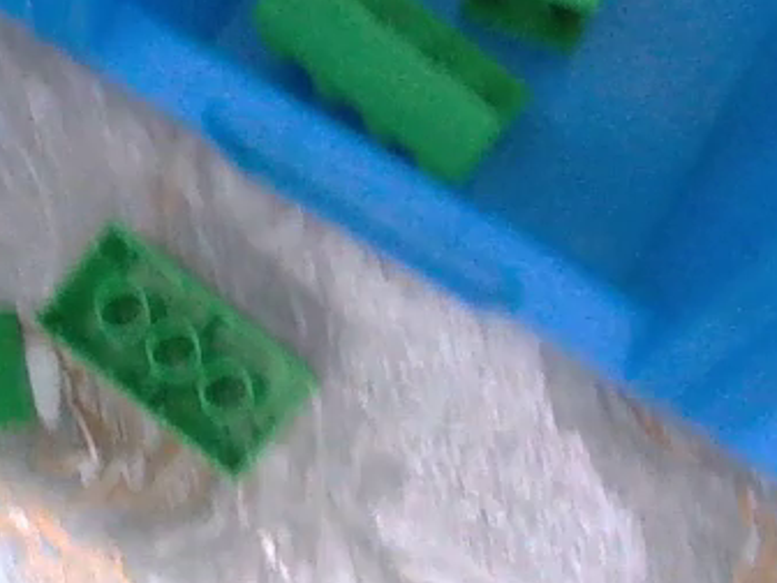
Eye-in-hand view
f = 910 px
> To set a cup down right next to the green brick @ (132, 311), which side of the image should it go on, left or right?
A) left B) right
A)
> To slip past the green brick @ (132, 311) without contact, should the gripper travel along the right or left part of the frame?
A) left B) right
B)
